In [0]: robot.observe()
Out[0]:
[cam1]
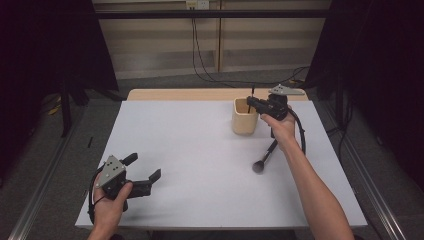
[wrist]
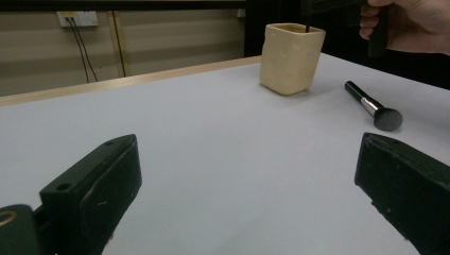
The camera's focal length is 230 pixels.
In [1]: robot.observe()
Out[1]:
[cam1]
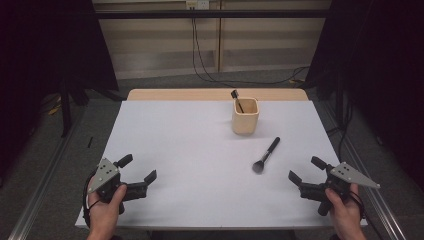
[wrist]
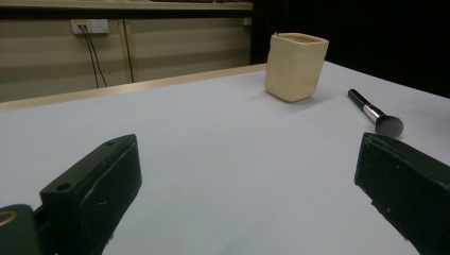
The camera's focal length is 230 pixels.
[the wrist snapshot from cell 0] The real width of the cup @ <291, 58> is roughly 0.10 m.
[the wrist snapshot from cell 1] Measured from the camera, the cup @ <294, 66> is 0.39 m away.
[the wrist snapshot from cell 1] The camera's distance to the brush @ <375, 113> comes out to 0.38 m.
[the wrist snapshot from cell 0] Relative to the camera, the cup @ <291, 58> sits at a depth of 0.37 m.
